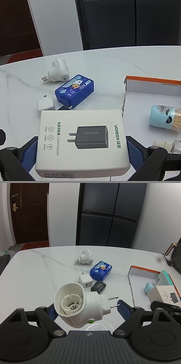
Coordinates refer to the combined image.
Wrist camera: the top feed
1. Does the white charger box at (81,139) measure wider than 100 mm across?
No
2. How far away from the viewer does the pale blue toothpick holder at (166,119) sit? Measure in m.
Roughly 0.300 m
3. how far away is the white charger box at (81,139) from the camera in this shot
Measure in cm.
Roughly 12.6 cm
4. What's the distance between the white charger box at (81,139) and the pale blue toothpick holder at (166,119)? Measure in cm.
Roughly 24.0 cm
